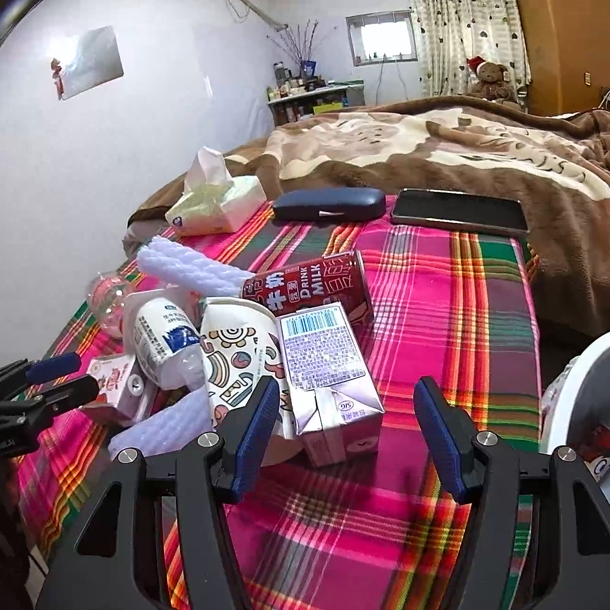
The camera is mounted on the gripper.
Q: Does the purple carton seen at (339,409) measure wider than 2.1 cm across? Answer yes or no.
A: yes
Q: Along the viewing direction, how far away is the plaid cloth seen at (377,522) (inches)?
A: 4.5
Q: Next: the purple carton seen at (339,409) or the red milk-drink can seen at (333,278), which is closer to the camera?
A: purple carton
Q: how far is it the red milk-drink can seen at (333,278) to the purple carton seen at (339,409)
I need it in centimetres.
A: 8.9
